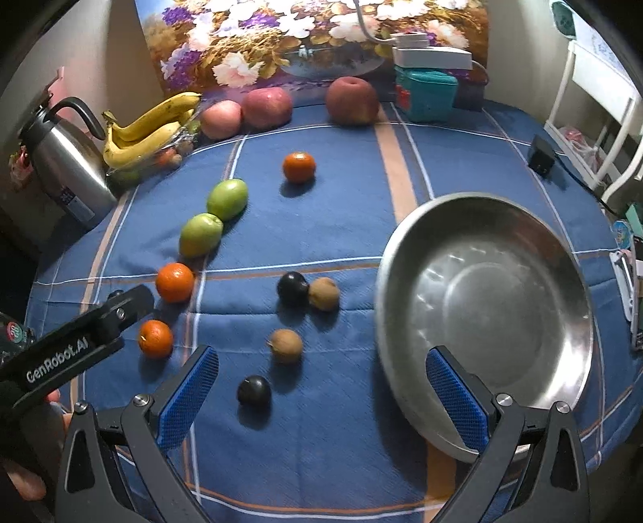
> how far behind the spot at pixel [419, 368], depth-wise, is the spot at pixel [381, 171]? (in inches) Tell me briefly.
Around 3 in deeper.
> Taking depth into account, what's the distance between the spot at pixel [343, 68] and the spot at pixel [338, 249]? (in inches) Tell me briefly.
approx 12 in
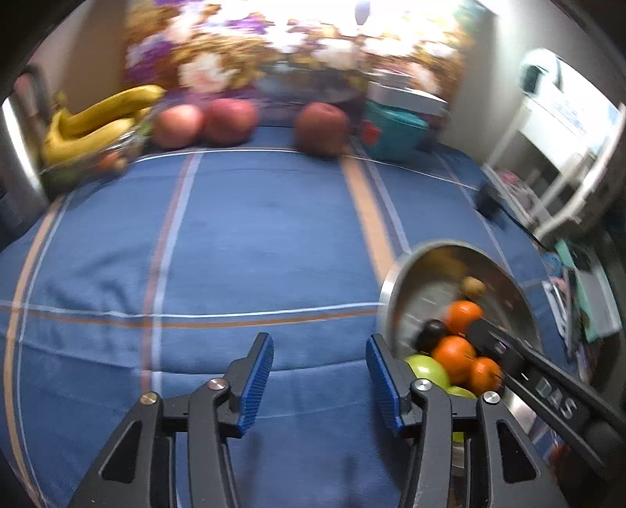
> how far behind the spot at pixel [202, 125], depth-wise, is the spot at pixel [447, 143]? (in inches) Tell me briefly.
Around 9 in deeper.
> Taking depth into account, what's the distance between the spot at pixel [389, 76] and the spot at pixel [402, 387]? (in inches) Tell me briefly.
approx 14 in
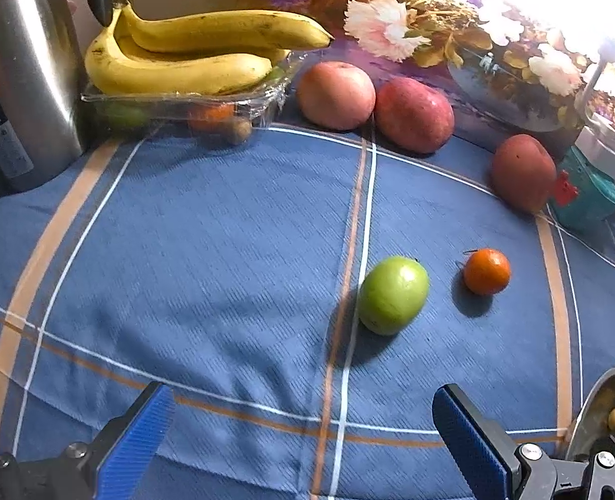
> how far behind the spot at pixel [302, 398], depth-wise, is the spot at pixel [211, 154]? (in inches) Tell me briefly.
Around 3 in deeper.
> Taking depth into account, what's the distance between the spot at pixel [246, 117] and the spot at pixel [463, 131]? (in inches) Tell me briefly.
approx 10 in
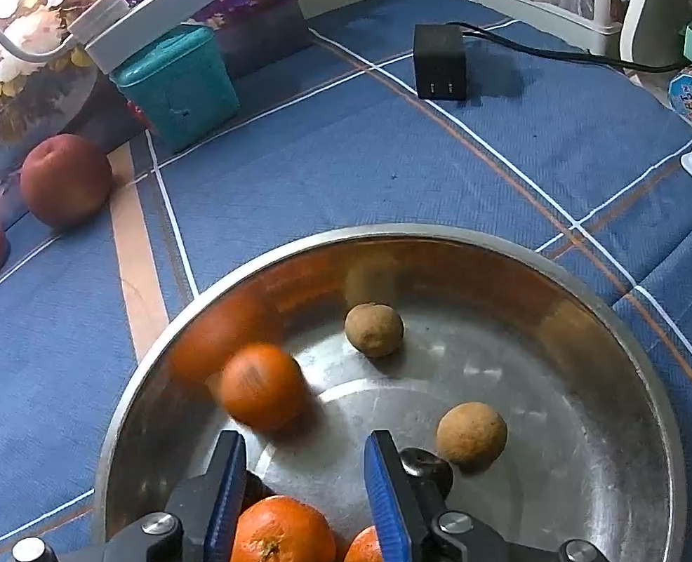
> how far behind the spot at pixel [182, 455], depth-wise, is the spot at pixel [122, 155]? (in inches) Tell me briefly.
Around 7 in deeper.
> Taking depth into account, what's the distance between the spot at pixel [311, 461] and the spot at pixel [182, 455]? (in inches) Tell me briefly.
approx 2 in
